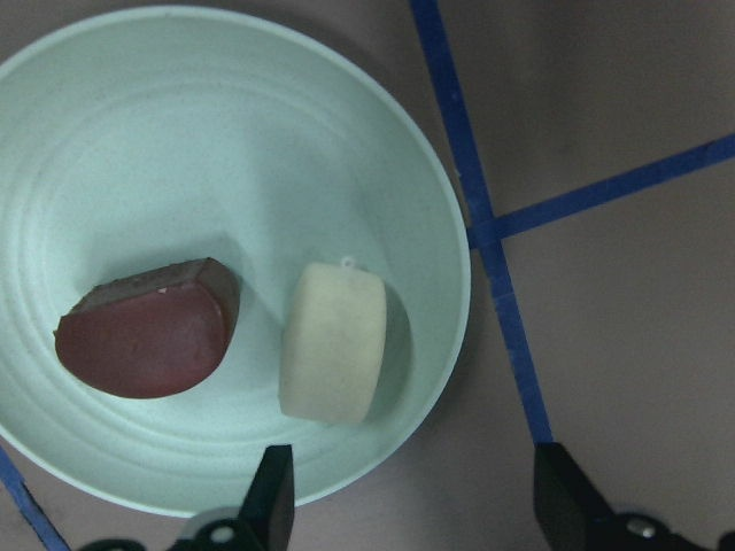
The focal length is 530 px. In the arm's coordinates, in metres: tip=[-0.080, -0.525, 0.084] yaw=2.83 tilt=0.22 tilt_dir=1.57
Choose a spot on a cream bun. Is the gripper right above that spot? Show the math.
Cream bun: pixel (337, 341)
Where the gripper would land: (387, 357)
Offset right in the image ≈ -0.022 m
Offset up in the image ≈ 0.016 m
Image right, in the arm's axes = (cos(yaw), sin(yaw)) = (cos(2.83), sin(2.83)) = (-0.952, 0.307)
Image up, in the arm's axes = (-sin(yaw), cos(yaw)) = (-0.307, -0.952)
Move = offset right × image right + offset up × image up = -0.022 × (-0.952, 0.307) + 0.016 × (-0.307, -0.952) = (0.016, -0.022) m
New position = tip + move = (-0.080, -0.525) + (0.016, -0.022) = (-0.064, -0.547) m
Distance to move = √(0.016² + (-0.022)²) = 0.027 m
Lined up (within 0.02 m)? 0.027 ≥ 0.02, so no
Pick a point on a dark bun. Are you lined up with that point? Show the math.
Dark bun: pixel (142, 341)
Where the gripper would land: (387, 357)
Offset right in the image ≈ -0.089 m
Offset up in the image ≈ 0.027 m
Image right, in the arm's axes = (cos(yaw), sin(yaw)) = (cos(2.83), sin(2.83)) = (-0.952, 0.307)
Image up, in the arm's axes = (-sin(yaw), cos(yaw)) = (-0.307, -0.952)
Move = offset right × image right + offset up × image up = -0.089 × (-0.952, 0.307) + 0.027 × (-0.307, -0.952) = (0.076, -0.053) m
New position = tip + move = (-0.080, -0.525) + (0.076, -0.053) = (-0.004, -0.578) m
Distance to move = √(0.076² + (-0.053)²) = 0.093 m
Lined up (within 0.02 m)? 0.093 ≥ 0.02, so no
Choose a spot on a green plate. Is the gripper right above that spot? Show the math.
Green plate: pixel (230, 102)
Where the gripper would land: (387, 357)
Offset right in the image ≈ -0.058 m
Offset up in the image ≈ 0.106 m
Image right, in the arm's axes = (cos(yaw), sin(yaw)) = (cos(2.83), sin(2.83)) = (-0.952, 0.307)
Image up, in the arm's axes = (-sin(yaw), cos(yaw)) = (-0.307, -0.952)
Move = offset right × image right + offset up × image up = -0.058 × (-0.952, 0.307) + 0.106 × (-0.307, -0.952) = (0.023, -0.119) m
New position = tip + move = (-0.080, -0.525) + (0.023, -0.119) = (-0.057, -0.644) m
Distance to move = √(0.023² + (-0.119)²) = 0.121 m
Lined up (within 0.02 m)? 0.121 ≥ 0.02, so no
